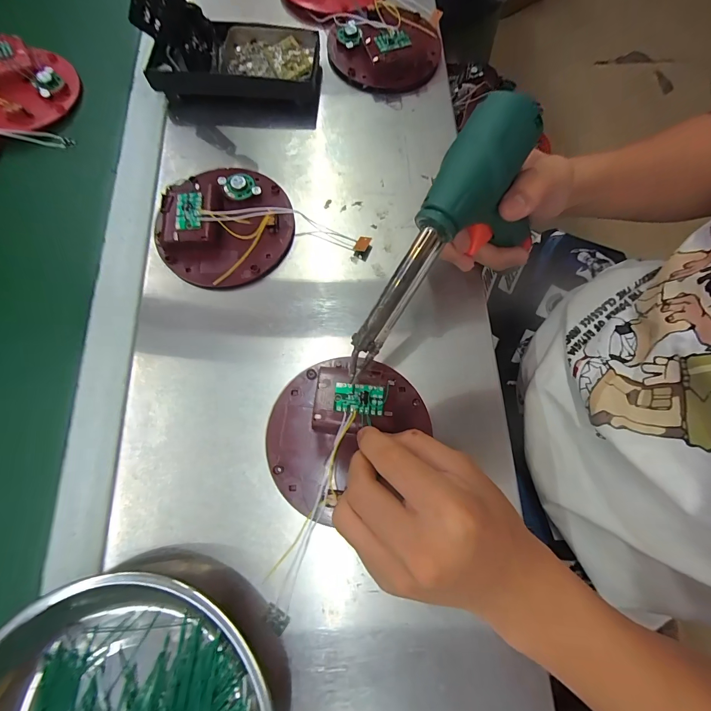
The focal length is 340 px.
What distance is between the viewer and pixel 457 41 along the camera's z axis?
815 mm

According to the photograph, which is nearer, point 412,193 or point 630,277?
point 412,193

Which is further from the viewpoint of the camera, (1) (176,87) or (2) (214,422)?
(1) (176,87)

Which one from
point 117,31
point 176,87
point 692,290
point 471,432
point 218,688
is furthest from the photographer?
point 117,31

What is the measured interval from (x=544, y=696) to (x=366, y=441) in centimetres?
21.6

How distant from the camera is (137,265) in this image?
312mm

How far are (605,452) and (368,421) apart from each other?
23.2 cm

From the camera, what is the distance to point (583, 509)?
308mm

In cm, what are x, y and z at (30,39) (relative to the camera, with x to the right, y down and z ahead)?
(-76.8, -74.7, 81.2)

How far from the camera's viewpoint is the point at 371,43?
35.2 centimetres

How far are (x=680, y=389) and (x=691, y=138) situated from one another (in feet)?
0.75

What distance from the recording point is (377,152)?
13.50 inches

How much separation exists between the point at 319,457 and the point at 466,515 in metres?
0.12

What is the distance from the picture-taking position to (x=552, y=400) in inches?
13.21

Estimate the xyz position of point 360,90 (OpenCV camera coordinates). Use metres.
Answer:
(0.005, -0.280, 0.362)

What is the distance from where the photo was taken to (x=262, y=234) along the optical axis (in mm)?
303

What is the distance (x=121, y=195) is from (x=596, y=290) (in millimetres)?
489

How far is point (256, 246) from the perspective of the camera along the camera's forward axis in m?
0.30

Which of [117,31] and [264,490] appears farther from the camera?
[117,31]

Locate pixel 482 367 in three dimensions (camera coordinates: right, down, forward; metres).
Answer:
(0.231, 0.021, 0.624)

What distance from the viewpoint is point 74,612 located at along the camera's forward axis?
0.21 meters

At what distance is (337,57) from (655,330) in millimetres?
408

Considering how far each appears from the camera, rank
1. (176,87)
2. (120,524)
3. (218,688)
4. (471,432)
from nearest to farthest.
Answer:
(218,688) → (120,524) → (176,87) → (471,432)
